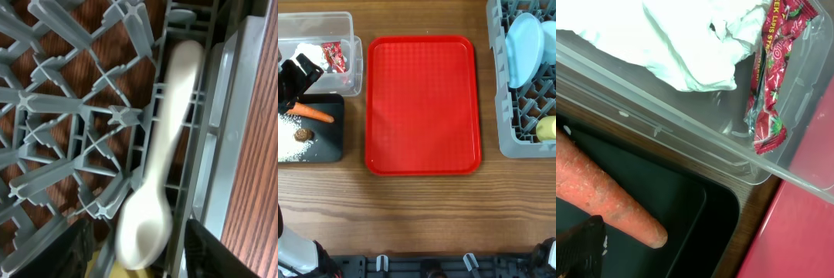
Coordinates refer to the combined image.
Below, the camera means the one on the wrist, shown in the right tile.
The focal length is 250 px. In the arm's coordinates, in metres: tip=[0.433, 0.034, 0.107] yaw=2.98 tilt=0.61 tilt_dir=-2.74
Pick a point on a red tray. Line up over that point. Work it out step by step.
Red tray: pixel (810, 225)
Going straight down, the gripper lands at: (654, 164)
Error right in the picture ≈ 0.184 m
Error up in the picture ≈ -0.099 m
Picture right, in the arm's axes = (cos(yaw), sin(yaw)) = (cos(2.98), sin(2.98)) = (-0.987, 0.161)
Picture up, in the arm's axes = (-sin(yaw), cos(yaw)) = (-0.161, -0.987)
Move = error right × picture right + error up × picture up = 0.184 × (-0.987, 0.161) + (-0.099) × (-0.161, -0.987) = (-0.166, 0.127) m
Goal = tip + move = (0.433, 0.034) + (-0.166, 0.127) = (0.267, 0.161) m
Distance to move = √((-0.166)² + 0.127²) = 0.209 m
Already lined up (within 0.02 m)? 0.209 ≥ 0.02, so no
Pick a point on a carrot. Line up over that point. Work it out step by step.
Carrot: pixel (568, 185)
Going straight down, the gripper lands at: (654, 164)
Error right in the picture ≈ -0.055 m
Error up in the picture ≈ 0.000 m
Picture right, in the arm's axes = (cos(yaw), sin(yaw)) = (cos(2.98), sin(2.98)) = (-0.987, 0.161)
Picture up, in the arm's axes = (-sin(yaw), cos(yaw)) = (-0.161, -0.987)
Move = error right × picture right + error up × picture up = -0.055 × (-0.987, 0.161) + 0.000 × (-0.161, -0.987) = (0.054, -0.009) m
Goal = tip + move = (0.433, 0.034) + (0.054, -0.009) = (0.487, 0.025) m
Distance to move = √(0.054² + (-0.009)²) = 0.055 m
Already lined up (within 0.02 m)? 0.055 ≥ 0.02, so no
